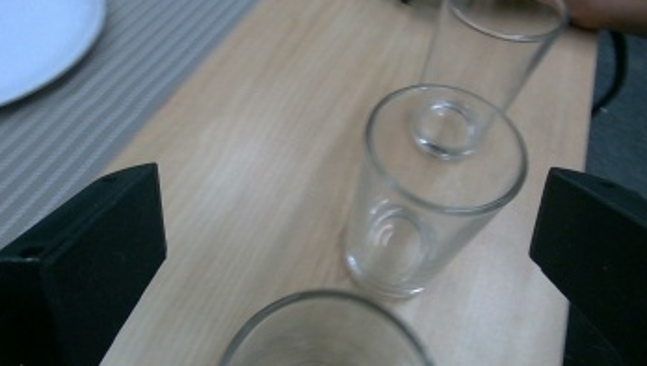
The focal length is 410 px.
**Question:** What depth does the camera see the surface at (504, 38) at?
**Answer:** 20.0 centimeters

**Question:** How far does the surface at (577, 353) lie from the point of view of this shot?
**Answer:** 23.0 centimeters

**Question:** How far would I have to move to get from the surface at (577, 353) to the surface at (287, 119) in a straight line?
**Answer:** 23.1 centimeters

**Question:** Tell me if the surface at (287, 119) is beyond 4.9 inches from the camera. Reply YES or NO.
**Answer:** YES

